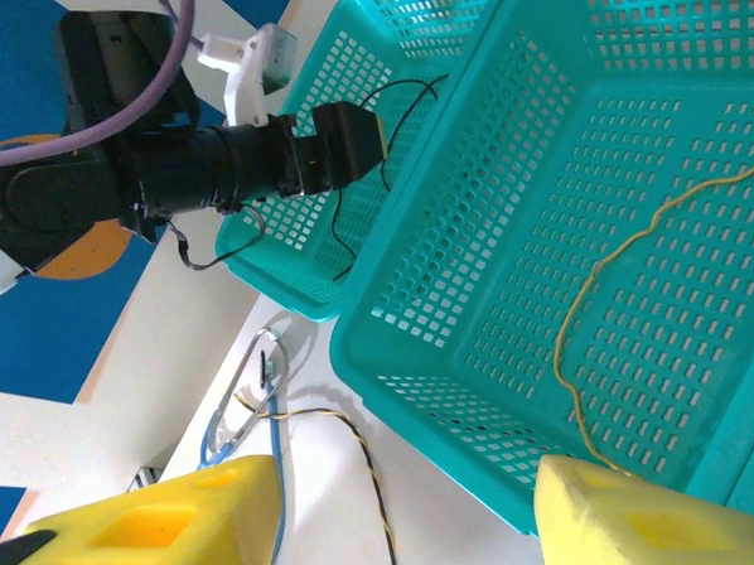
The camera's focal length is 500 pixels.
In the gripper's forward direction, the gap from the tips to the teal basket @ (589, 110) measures 377 mm.
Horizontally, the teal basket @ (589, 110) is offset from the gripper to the right.
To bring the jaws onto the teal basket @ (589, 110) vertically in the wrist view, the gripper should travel 30 mm up.
